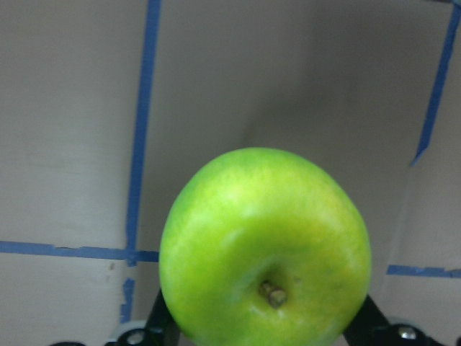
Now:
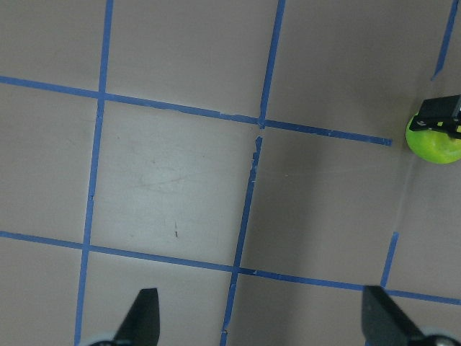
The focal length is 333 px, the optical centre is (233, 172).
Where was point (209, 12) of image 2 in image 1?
out of view
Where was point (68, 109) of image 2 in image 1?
out of view
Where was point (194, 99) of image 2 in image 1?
out of view
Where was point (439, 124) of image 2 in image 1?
moved
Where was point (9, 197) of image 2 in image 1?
out of view
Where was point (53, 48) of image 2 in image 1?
out of view
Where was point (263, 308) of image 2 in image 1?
out of view
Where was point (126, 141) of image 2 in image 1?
out of view
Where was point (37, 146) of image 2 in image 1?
out of view
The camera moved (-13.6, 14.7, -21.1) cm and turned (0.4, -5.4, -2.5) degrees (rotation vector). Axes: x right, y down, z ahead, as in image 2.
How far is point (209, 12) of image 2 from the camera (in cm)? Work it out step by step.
Match in image 1: out of view, so can't triangulate
Depth by eye ≈ 47.1 cm
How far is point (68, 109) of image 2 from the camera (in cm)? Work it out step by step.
Match in image 1: out of view, so can't triangulate
Depth by eye ≈ 49.4 cm
